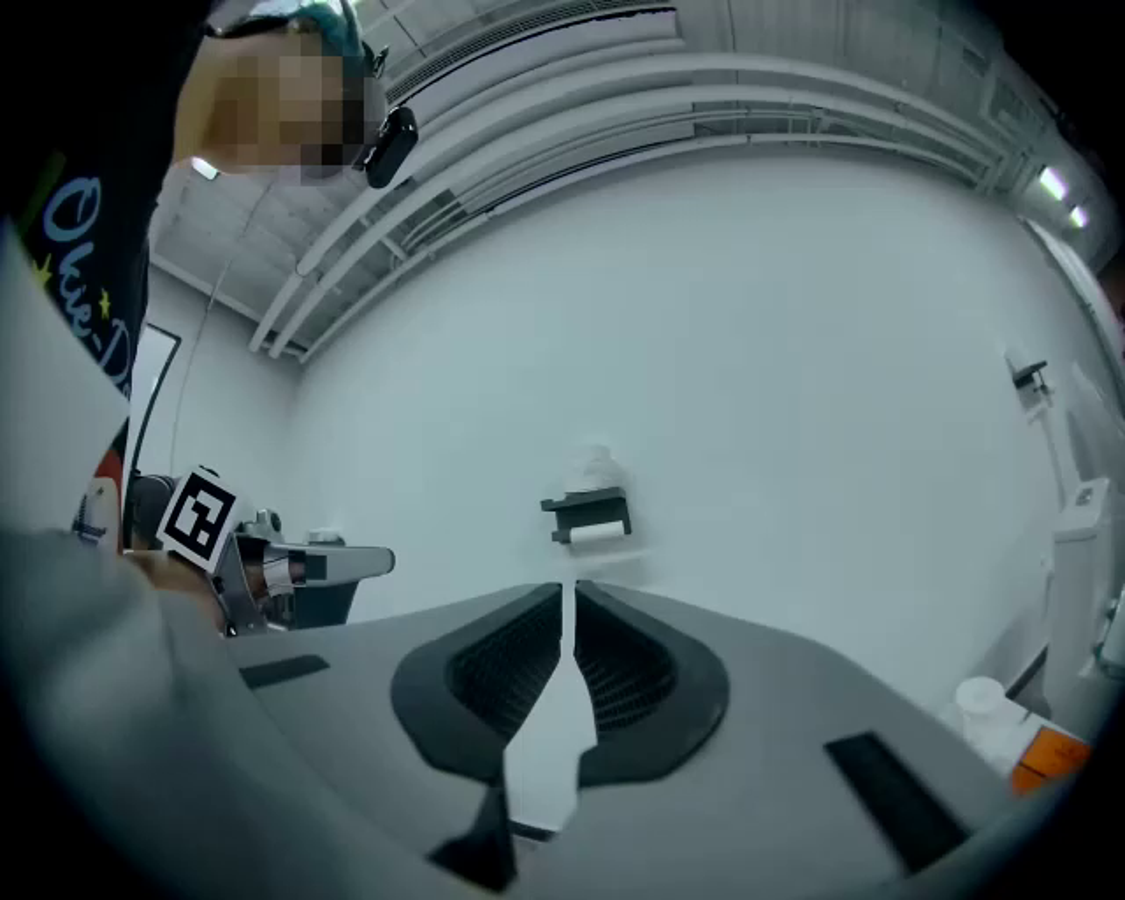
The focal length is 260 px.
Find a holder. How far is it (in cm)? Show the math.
Pixel: (584, 515)
Opposite edges: (555, 520), (628, 508)
Span in pixels = √((628 - 555)² + (520 - 508)²) = 74 px
Physical span ≈ 16.8 cm
Distance from the camera = focal length · physical span / span in pixels = 260 · 16.8 / 74 = 59.0 cm
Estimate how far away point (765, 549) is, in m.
0.444
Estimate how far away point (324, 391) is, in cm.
122.6
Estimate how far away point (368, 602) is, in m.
0.742
